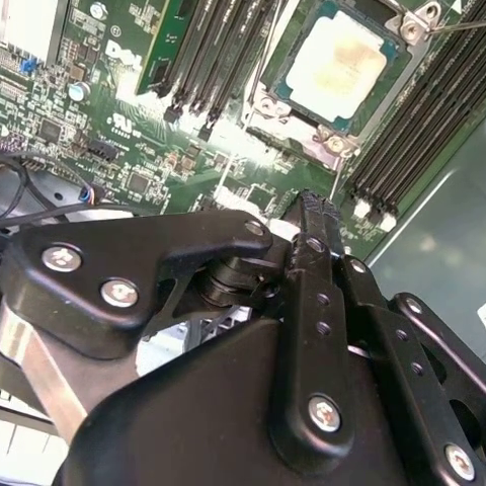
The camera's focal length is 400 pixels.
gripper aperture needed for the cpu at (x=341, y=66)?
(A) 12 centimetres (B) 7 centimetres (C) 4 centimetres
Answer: (C) 4 centimetres
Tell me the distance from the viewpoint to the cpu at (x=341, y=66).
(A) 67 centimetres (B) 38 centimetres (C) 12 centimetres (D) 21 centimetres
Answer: (D) 21 centimetres
